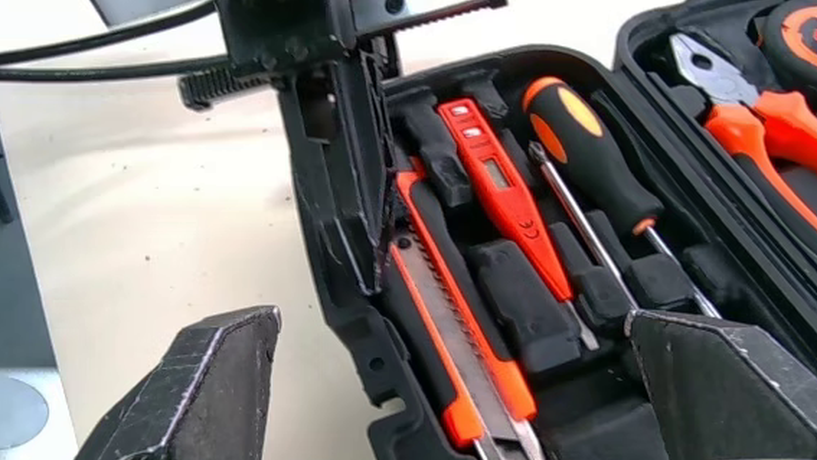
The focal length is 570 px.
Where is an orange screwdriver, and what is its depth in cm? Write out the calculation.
Pixel: (502, 189)
Opposite edges: (503, 236), (540, 215)
Size in the image = sqrt((540 - 503)^2 + (236 - 215)^2) = 43 px
True size: about 1.6 cm
Distance = focal length * true size / size in the image = 570 * 1.6 / 43 = 21.2 cm
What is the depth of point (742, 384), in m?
0.07
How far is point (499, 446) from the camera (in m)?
0.17
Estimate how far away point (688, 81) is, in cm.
24.6
